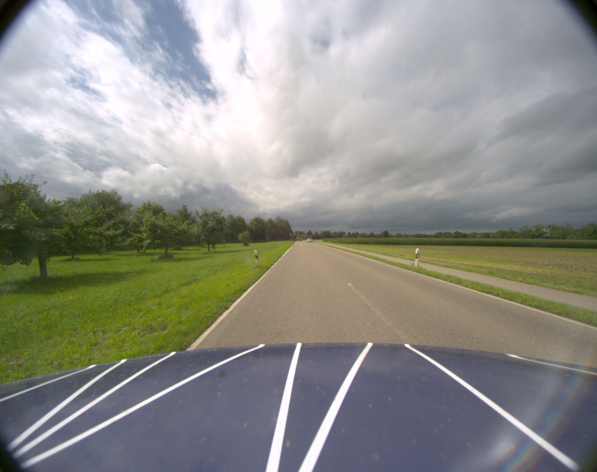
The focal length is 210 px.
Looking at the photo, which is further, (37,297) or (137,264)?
(137,264)

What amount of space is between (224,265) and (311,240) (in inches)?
2142

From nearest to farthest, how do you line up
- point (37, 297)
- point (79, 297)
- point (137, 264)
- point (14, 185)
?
1. point (79, 297)
2. point (37, 297)
3. point (14, 185)
4. point (137, 264)

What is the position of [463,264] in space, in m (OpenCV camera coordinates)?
(13.97, 2.23, 17.88)

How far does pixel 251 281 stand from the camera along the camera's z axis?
7.92 meters

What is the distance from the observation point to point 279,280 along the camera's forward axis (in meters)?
8.28

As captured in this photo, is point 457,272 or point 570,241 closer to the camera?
point 457,272

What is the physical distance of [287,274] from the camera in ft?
31.3

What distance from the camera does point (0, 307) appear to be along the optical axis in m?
6.78

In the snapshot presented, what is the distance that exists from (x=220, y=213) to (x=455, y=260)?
2977 cm

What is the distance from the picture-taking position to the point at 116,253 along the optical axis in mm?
30092

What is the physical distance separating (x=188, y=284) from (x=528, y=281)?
54.4 feet

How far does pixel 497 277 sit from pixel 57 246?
72.8 feet

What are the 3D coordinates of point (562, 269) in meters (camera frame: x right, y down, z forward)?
(22.88, 2.73, 18.25)

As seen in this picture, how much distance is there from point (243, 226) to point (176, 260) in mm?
59130

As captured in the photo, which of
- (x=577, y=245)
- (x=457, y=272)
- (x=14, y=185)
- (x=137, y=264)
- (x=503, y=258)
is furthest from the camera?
(x=577, y=245)

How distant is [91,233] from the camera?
501 inches

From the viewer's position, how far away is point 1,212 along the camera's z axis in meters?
9.42

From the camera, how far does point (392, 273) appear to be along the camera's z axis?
367 inches

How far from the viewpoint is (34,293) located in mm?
8352

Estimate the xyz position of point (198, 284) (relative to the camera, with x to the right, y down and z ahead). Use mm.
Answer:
(-4082, 1862, 8430)

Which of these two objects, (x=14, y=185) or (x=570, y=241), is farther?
(x=570, y=241)

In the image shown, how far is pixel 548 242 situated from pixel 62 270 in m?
127
